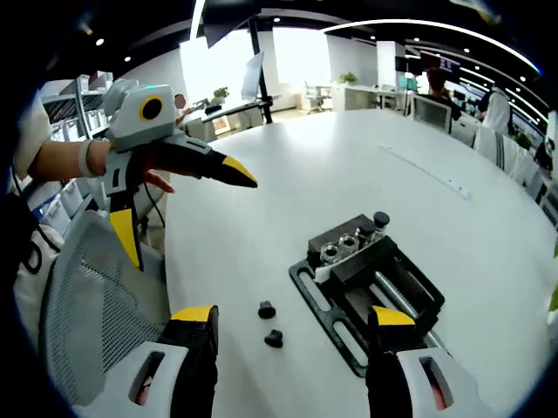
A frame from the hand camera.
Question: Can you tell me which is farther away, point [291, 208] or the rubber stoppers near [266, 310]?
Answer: Point [291, 208] is the more distant one.

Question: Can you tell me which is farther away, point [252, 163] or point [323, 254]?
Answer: Point [252, 163] is the more distant one.

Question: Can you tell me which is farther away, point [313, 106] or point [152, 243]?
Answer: Point [313, 106] is the more distant one.

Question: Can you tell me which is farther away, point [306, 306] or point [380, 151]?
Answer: Point [380, 151] is the more distant one.

